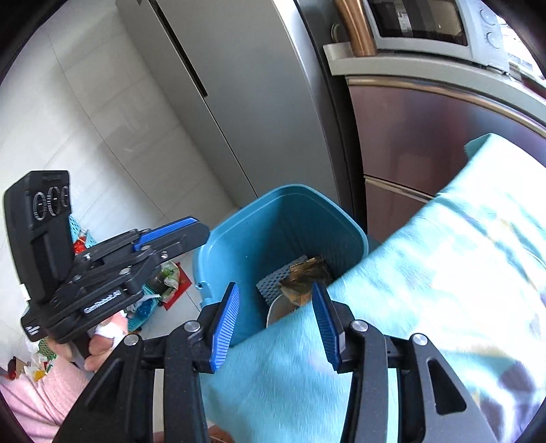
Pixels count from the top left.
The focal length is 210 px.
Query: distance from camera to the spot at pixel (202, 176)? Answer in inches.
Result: I'd say 49.4 in.
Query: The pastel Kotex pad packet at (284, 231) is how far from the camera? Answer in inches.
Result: I can't tell, because I don't see any pastel Kotex pad packet.
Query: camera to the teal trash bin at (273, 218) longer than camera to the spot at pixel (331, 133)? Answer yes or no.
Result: No.
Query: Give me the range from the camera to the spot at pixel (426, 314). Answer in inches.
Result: 3.9 in or so.
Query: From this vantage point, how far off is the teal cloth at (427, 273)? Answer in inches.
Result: Depth: 4.5 in.
